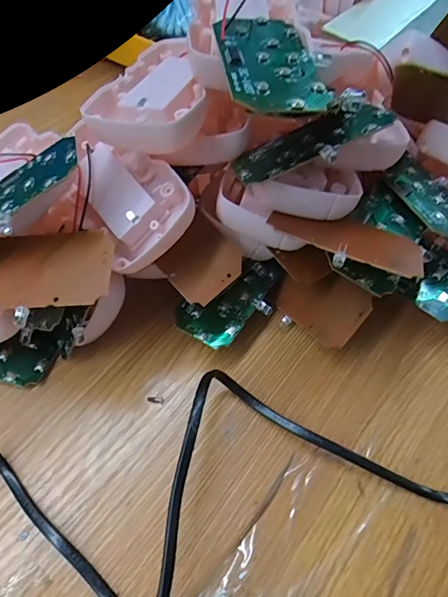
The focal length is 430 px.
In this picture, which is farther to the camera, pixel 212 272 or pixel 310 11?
pixel 310 11

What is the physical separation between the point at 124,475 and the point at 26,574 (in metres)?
0.055

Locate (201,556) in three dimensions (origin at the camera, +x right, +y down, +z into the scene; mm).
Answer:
(-10, 116, 193)

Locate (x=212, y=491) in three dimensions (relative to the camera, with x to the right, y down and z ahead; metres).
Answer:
(-0.005, 0.094, 0.210)

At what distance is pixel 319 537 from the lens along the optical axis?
19.8cm

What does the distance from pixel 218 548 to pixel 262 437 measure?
0.055 metres

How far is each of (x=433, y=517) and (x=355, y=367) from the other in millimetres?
81

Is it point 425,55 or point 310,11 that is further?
point 310,11

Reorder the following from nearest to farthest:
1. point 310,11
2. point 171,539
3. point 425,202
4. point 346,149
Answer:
1. point 171,539
2. point 346,149
3. point 425,202
4. point 310,11

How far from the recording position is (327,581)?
0.189 meters

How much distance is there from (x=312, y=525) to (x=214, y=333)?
0.342ft

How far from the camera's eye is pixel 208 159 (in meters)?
0.211

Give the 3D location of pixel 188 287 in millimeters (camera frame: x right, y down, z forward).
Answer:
(-18, -5, 221)

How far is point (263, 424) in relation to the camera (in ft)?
0.746

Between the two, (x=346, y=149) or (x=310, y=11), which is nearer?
(x=346, y=149)

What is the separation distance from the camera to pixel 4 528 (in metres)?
0.196

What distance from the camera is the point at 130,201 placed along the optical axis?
21.0 cm

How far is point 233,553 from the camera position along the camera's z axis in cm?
19.5

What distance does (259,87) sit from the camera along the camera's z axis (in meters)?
0.163

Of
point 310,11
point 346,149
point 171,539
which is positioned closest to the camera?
point 171,539

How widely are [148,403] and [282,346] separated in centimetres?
8.3

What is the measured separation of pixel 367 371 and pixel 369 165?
113 mm

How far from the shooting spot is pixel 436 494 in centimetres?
20.6
